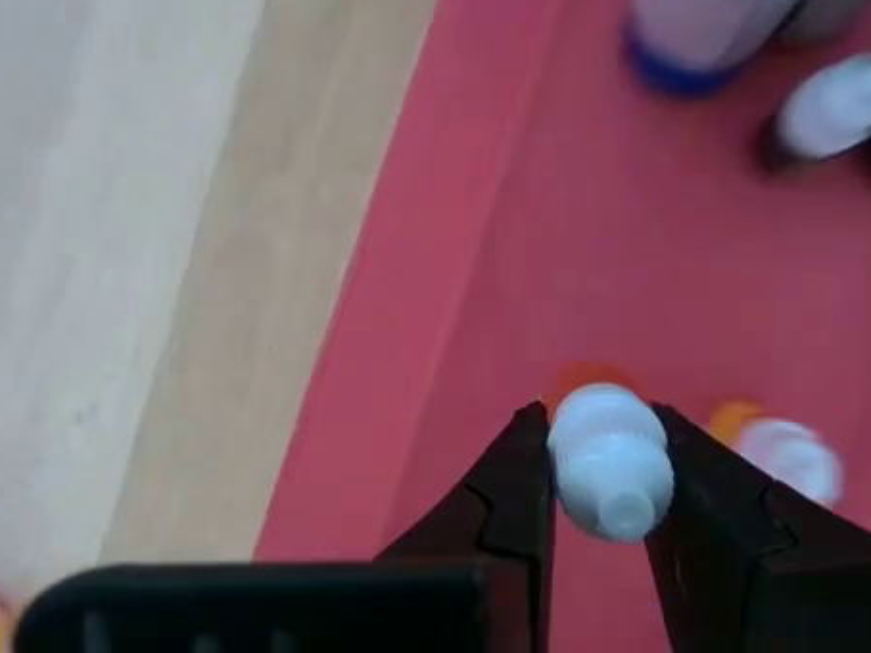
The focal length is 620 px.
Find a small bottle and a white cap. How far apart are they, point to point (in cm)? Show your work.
Small bottle: at (710, 6), depth ≈ 12.6 cm
White cap: at (609, 435), depth ≈ 8.0 cm
Difference across the image ≈ 8.3 cm
Depth difference = 12.6 − 8.0 = 4.6 cm
Total distance = √(difference across the image² + depth difference²) = √(8.3² + 4.6²) = 9.5 cm
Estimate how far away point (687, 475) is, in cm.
7.7
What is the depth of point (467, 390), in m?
0.176
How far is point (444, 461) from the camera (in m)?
0.175
